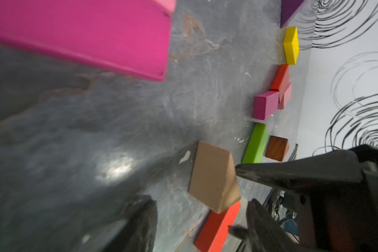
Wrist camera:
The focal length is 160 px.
the red brick at (217, 228) side-to-side offset relative to the gripper (cm):
1.5 to the right
fingertip distance (the tan triangle at (211, 182)) (cm):
2.0
the red brick at (217, 228) depth along approach from the gripper tips (cm):
2.4
